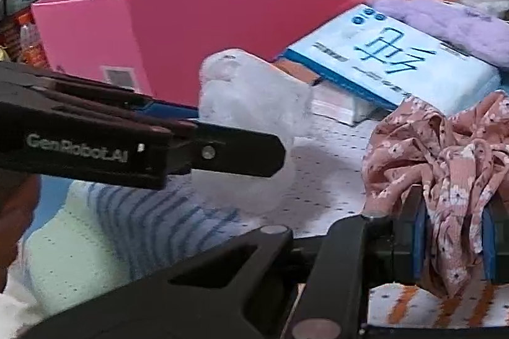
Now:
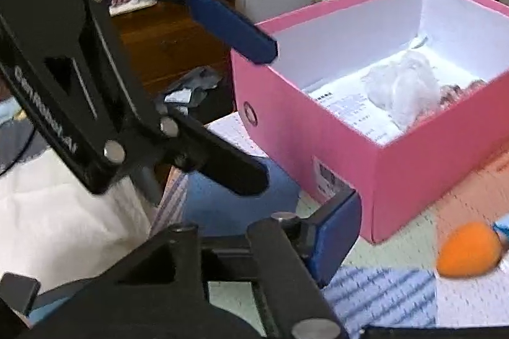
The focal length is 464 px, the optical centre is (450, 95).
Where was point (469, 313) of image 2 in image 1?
hidden
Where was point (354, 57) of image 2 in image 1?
hidden
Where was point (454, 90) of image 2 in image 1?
out of view
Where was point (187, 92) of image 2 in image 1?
hidden
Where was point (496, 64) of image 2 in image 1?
out of view
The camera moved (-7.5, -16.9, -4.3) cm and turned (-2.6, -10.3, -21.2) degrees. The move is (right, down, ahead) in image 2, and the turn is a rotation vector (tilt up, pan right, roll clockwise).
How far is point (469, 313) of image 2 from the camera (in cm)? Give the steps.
Match in image 1: hidden, so can't triangulate
Estimated depth ≈ 32.1 cm
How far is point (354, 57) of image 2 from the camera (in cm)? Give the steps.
Match in image 1: hidden, so can't triangulate
Estimated depth ≈ 55.2 cm
